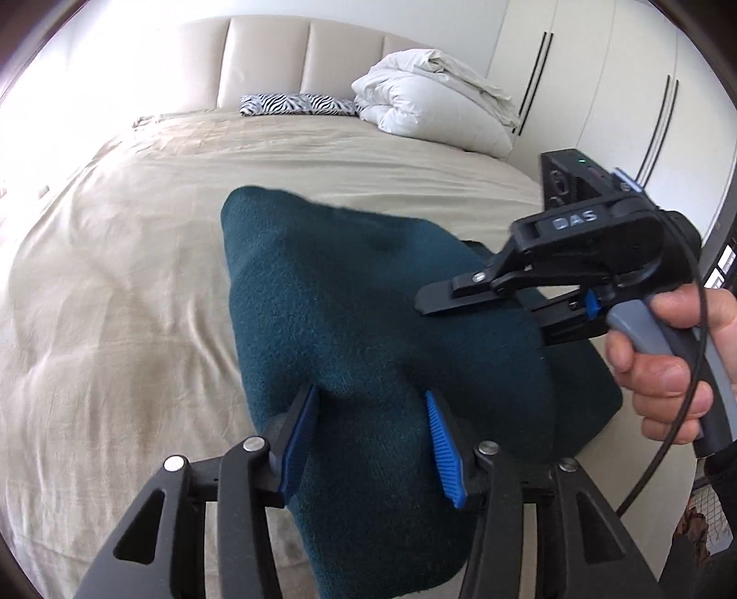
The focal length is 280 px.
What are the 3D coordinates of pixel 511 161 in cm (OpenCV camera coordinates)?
(103.4, -113.1, 161.6)

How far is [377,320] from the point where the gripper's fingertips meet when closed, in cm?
3.5

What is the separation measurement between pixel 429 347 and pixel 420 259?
8.3 cm

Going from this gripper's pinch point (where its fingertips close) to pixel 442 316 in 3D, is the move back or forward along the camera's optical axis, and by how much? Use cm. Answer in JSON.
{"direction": "forward", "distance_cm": 2.7}

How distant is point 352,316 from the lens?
13.8 centimetres

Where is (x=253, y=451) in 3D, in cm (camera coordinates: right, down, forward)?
(-3.4, 3.9, 7.1)

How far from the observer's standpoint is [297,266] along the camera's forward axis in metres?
0.153

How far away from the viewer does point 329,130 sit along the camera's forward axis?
2.511 feet

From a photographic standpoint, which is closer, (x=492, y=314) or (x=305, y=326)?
(x=305, y=326)

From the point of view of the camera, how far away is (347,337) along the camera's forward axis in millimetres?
128

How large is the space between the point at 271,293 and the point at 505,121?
1.323 m

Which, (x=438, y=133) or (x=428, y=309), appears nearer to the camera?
(x=428, y=309)

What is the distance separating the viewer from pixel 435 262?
0.197 meters

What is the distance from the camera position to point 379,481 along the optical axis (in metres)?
0.091

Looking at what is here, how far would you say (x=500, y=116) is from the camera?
0.894 m

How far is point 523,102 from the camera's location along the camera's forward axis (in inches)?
52.14

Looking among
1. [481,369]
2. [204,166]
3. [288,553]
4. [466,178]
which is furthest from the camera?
[466,178]

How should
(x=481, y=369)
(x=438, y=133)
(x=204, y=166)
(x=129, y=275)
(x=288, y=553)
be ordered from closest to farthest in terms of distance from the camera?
1. (x=288, y=553)
2. (x=481, y=369)
3. (x=129, y=275)
4. (x=204, y=166)
5. (x=438, y=133)

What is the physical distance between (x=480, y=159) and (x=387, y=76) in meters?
0.511

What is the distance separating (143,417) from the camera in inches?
4.57

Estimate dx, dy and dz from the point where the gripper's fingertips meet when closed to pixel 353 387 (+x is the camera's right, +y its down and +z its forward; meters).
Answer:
(-0.006, -0.006, -0.015)

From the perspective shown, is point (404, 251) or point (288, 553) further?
point (404, 251)

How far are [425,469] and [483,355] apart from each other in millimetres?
74

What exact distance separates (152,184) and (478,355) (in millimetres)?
503

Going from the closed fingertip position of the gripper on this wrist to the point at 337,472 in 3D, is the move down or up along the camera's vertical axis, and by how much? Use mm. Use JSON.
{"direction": "down", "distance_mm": 23}

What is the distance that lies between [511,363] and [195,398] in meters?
0.182

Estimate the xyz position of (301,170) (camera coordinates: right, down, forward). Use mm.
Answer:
(-115, -248, 421)
